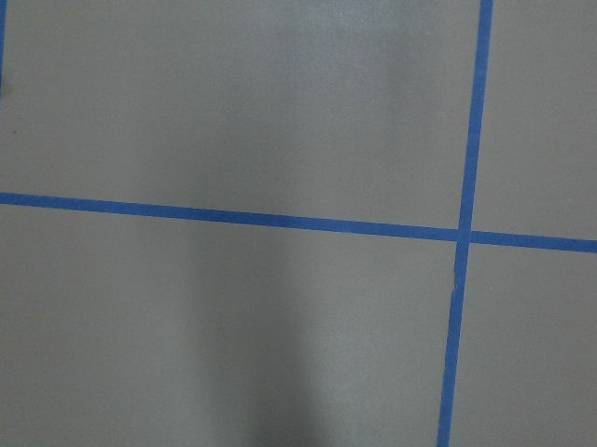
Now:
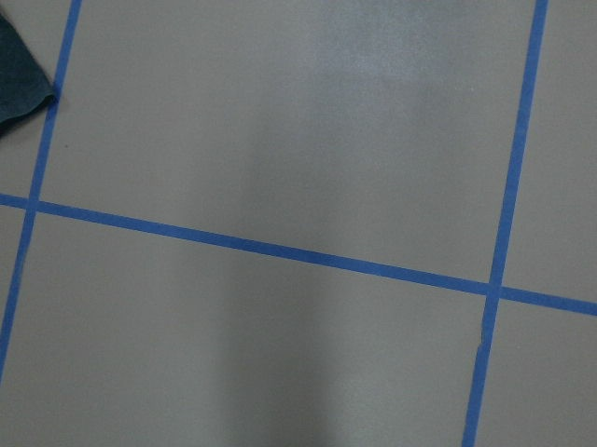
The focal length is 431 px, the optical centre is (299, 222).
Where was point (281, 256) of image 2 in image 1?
[249, 223]
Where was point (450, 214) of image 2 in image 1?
[415, 164]
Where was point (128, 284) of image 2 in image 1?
[97, 267]
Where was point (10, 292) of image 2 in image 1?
out of view
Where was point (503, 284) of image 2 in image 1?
[472, 229]
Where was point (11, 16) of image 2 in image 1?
out of view
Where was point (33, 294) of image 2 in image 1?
[2, 287]
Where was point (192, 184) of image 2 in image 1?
[150, 159]
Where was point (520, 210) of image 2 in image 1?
[485, 153]
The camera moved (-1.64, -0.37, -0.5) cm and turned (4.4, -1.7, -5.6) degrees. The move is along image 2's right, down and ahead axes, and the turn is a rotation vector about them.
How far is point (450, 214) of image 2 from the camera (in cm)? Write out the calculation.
Same point in image 1: (415, 164)
Lens distortion: small
Without the rotation = (415, 164) rotated by (-4.4, 1.7, 5.6) degrees = (432, 209)
Shift in x = 432 − 450 = -18 px
Pixels from centre = 432 − 299 = 133 px
Depth = (focal length × move right − pixels from centre × move ahead) / shift = (431 × (-1.64) − 133 × (-0.5)) / (-18) = (-706.84 − (-66.5)) / (-18) = -640.34 / (-18) = 35.6 cm
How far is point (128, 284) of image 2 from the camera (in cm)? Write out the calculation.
Same point in image 1: (97, 267)
Lens distortion: small
Without the rotation = (97, 267) rotated by (-4.4, 1.7, 5.6) degrees = (106, 281)
Shift in x = 106 − 128 = -22 px
Pixels from centre = 106 − 299 = -193 px
Depth = (focal length × move right − pixels from centre × move ahead) / shift = (431 × (-1.64) − (-193) × (-0.5)) / (-22) = (-706.84 − 96.5) / (-22) = -803.34 / (-22) = 36.5 cm
